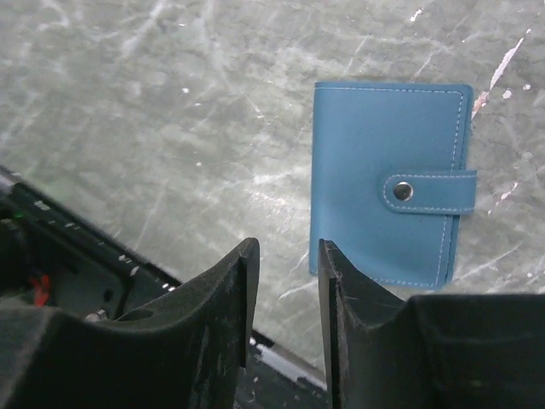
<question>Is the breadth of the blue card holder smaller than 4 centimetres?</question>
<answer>no</answer>
